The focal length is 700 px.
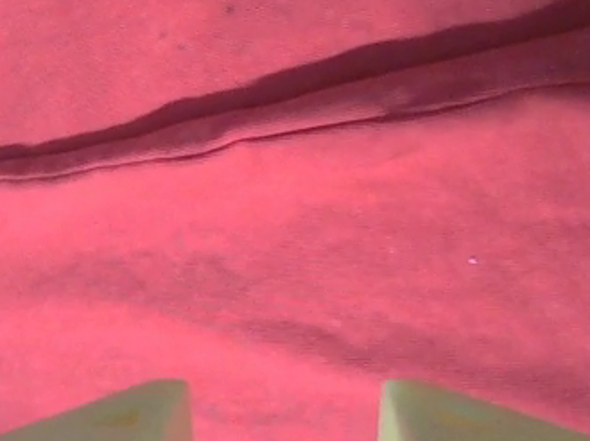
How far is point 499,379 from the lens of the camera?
16.3 centimetres

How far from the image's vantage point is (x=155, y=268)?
19.8cm

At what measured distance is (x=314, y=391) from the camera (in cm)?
19.1

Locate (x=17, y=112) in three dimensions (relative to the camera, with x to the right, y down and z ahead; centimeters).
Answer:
(-8.0, -3.1, 19.7)

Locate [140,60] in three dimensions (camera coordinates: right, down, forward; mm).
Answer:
(-38, -39, 168)

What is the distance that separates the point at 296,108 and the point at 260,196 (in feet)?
0.090

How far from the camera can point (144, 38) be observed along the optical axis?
0.165m

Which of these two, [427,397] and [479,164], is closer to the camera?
[427,397]

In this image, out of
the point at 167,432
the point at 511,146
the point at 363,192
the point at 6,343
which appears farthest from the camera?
the point at 6,343

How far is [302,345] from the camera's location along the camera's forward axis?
186 mm

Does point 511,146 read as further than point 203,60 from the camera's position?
No

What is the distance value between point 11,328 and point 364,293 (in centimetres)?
14.0

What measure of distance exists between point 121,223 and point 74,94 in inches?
1.51

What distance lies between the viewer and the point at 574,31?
0.396ft

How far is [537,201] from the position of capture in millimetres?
140

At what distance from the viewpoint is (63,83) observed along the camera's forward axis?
18.3 cm

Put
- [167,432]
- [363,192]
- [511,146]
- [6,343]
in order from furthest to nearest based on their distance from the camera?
[6,343] > [363,192] > [511,146] > [167,432]

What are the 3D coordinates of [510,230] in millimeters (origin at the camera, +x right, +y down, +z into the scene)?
(44, 2, 145)

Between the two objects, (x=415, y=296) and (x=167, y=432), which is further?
(x=415, y=296)

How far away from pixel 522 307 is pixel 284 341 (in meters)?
0.064

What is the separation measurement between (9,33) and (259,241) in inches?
3.49

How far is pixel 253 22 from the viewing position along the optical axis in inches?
5.89

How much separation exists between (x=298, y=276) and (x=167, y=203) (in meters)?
0.040
